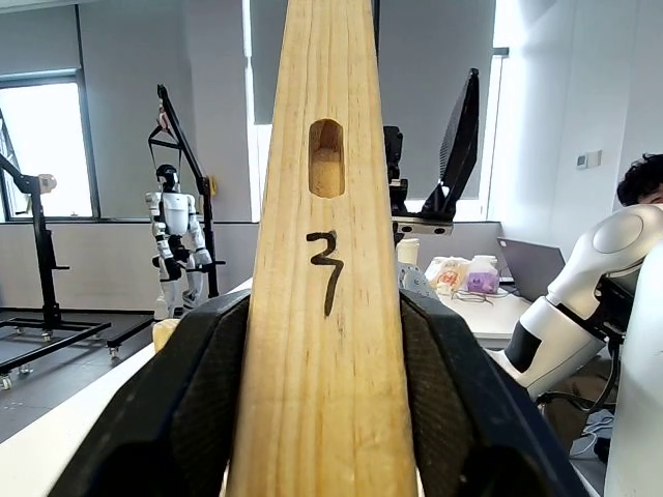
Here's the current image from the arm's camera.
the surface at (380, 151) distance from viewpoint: 0.099 m
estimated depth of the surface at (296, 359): 0.074 m
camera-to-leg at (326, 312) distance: 0.079 m
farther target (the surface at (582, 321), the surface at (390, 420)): the surface at (582, 321)
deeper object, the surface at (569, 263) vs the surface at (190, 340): the surface at (569, 263)
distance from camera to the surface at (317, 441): 0.067 m
